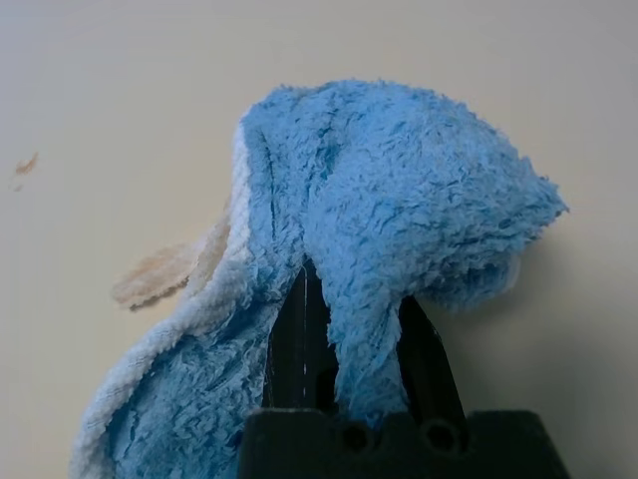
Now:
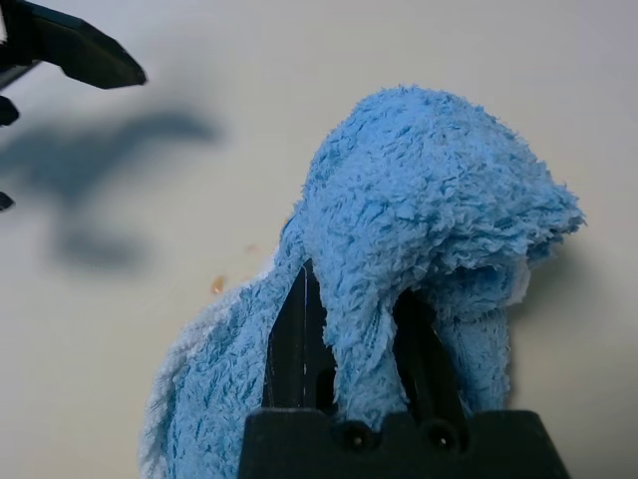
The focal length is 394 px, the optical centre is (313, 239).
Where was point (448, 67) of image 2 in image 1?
[16, 29]
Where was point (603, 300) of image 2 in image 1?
[63, 156]
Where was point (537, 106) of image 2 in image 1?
[61, 52]
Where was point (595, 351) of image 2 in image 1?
[53, 181]
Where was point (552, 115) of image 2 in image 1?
[66, 57]
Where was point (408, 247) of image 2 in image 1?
moved
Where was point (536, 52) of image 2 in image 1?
[69, 16]
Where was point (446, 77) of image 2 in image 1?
[14, 37]
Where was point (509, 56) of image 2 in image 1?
[54, 20]
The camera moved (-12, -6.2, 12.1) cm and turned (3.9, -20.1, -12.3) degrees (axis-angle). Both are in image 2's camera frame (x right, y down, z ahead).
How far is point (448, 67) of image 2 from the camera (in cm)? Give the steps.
Match in image 1: (16, 29)
Lens distortion: small
Without the rotation = (16, 29) rotated by (-3.9, 20.1, 12.3) degrees = (235, 56)
Parallax in x = 235 − 448 = -213 px
Pixels from centre = 235 − 313 = -78 px
Depth = (focal length × move right − pixels from centre × move ahead) / parallax = (394 × (-12) − (-78) × 12.1) / (-213) = (-4728 − (-943.8)) / (-213) = -3784.2 / (-213) = 17.8 cm
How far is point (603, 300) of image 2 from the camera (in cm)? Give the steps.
Match in image 1: (63, 156)
Lens distortion: small
Without the rotation = (63, 156) rotated by (-3.9, 20.1, 12.3) degrees = (245, 162)
Parallax in x = 245 − 603 = -358 px
Pixels from centre = 245 − 313 = -68 px
Depth = (focal length × move right − pixels from centre × move ahead) / parallax = (394 × (-12) − (-68) × 12.1) / (-358) = (-4728 − (-822.8)) / (-358) = -3905.2 / (-358) = 10.9 cm
